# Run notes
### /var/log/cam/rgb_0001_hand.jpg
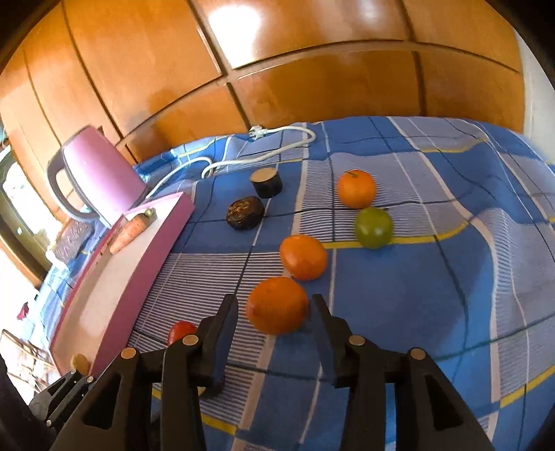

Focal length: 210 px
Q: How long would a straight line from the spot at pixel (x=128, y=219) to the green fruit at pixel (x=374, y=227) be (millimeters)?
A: 409
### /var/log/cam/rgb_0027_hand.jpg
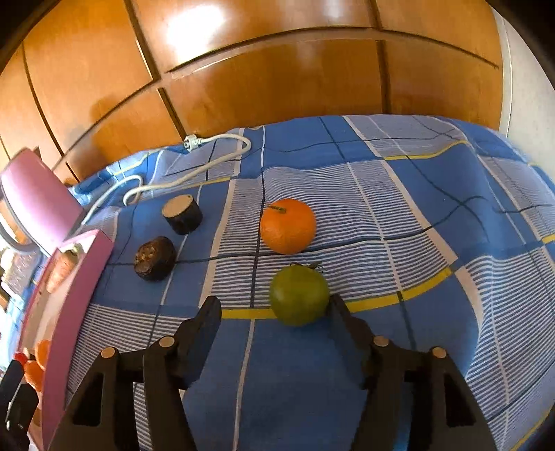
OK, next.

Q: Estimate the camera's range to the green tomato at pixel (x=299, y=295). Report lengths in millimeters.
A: 103
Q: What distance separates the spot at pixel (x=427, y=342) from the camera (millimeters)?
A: 84
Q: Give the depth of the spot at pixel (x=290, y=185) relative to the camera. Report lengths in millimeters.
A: 206
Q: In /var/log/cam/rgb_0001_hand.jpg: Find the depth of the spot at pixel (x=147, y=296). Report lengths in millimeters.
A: 206
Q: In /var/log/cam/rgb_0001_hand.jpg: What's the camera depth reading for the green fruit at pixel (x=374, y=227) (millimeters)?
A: 149
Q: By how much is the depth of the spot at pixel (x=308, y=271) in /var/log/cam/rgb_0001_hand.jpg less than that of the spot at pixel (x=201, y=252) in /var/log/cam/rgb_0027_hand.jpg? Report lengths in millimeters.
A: 27
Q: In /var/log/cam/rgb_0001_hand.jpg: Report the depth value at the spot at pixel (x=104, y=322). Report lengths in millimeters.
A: 195
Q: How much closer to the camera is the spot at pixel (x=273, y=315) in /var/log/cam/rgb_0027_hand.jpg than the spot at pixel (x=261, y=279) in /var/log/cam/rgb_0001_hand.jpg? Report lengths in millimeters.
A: 53
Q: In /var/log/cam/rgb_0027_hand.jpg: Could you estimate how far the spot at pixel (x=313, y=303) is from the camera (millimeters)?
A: 103
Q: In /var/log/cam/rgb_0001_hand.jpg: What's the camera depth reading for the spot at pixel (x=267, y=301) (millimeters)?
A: 126
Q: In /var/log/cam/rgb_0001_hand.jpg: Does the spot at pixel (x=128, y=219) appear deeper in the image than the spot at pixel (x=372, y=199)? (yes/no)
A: yes
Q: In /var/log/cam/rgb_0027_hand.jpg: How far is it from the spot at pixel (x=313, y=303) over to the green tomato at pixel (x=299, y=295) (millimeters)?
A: 8
